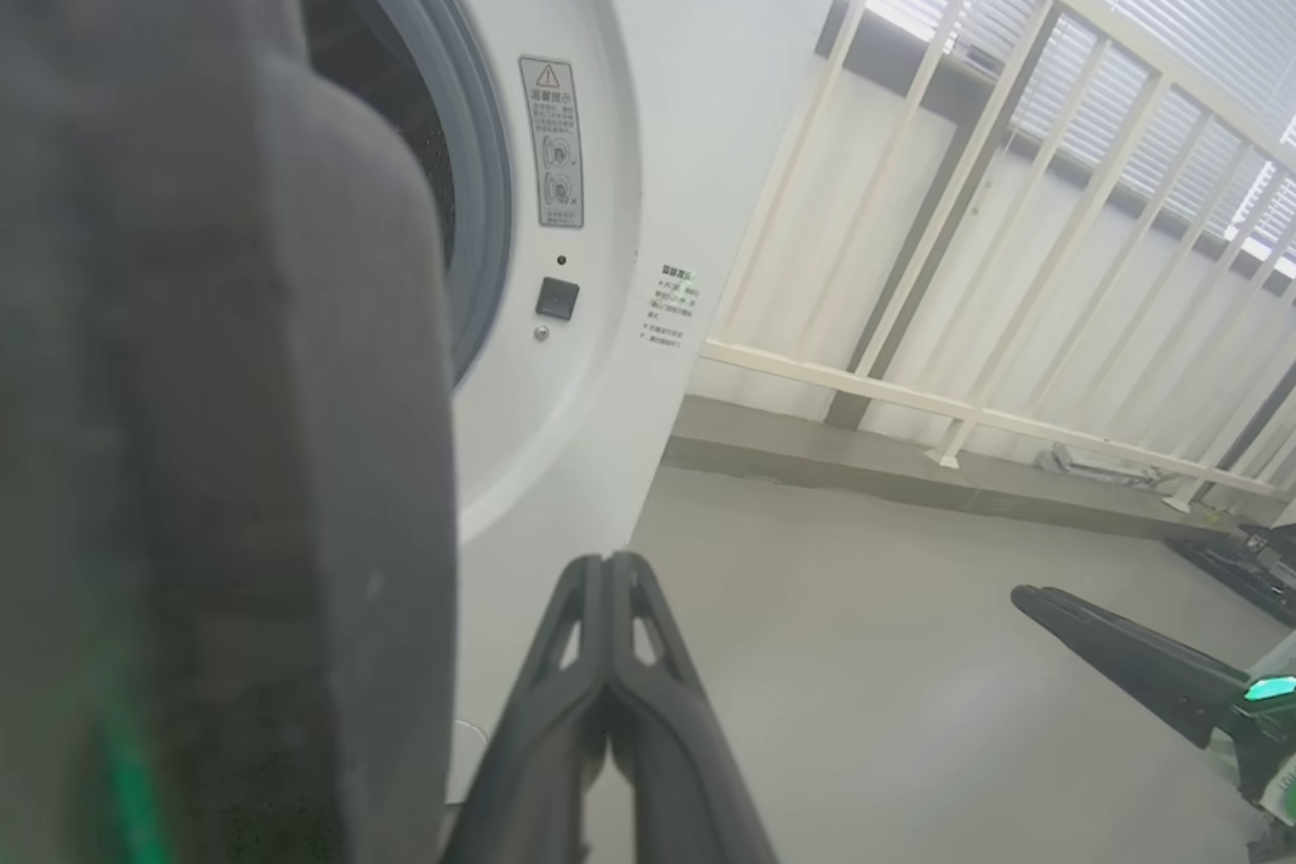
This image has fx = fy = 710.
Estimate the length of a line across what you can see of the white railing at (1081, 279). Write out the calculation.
Actual size ≈ 76.2 cm
Opposite edges: (1013, 433), (1179, 59)
Apparent size = √((1179 - 1013)² + (433 - 59)²) = 409 px
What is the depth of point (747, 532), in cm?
119.6
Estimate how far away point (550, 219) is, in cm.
37.6
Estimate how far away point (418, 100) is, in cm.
33.3
